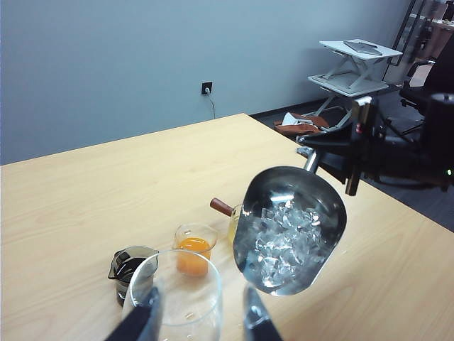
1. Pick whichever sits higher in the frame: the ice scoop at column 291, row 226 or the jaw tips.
the ice scoop at column 291, row 226
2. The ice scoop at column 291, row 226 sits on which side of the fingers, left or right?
right
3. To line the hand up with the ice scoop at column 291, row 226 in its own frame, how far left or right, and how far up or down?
right: 7.5 cm / down: 16.0 cm
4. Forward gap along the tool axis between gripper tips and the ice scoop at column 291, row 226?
23.4 cm
